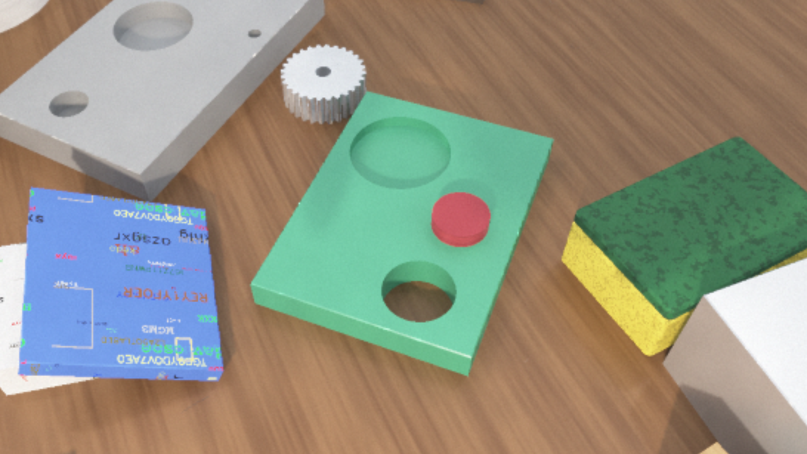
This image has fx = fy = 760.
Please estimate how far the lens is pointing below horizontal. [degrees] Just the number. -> 50
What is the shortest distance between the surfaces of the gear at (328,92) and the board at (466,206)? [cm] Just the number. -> 0.4
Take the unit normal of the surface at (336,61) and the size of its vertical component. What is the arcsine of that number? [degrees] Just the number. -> 89
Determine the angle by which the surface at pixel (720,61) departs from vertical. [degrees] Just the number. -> 90
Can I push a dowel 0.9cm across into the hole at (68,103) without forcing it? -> Yep.
